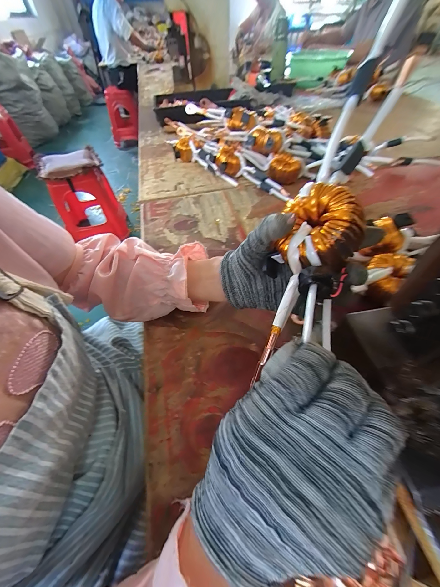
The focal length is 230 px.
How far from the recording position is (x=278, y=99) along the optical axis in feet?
3.253

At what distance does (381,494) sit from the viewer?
9.7 centimetres

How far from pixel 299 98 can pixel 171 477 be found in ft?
4.439

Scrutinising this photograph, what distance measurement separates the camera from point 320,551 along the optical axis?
97mm

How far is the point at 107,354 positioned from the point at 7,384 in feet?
0.760

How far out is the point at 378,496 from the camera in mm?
96

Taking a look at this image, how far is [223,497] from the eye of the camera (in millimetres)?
121

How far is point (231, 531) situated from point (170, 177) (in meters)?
0.667

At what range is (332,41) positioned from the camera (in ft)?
4.893

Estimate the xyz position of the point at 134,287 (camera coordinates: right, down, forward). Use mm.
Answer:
(-110, -8, 291)

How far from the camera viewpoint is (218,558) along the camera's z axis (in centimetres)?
11.6

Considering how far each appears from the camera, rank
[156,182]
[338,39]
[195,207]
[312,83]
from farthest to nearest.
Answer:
[338,39], [312,83], [156,182], [195,207]

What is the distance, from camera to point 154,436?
0.236 metres

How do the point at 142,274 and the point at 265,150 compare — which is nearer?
the point at 142,274

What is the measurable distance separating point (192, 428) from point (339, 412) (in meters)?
0.182

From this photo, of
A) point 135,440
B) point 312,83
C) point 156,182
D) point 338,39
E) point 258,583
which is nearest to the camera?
point 258,583

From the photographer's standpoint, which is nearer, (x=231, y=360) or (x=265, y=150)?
(x=231, y=360)

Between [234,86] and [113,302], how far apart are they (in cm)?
114.6

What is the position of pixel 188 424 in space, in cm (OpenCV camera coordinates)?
(-3.4, 13.9, 24.4)

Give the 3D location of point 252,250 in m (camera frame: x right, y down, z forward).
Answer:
(0.031, -0.042, 0.222)

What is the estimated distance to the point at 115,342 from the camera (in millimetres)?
404

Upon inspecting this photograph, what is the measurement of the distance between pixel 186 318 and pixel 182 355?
55 millimetres
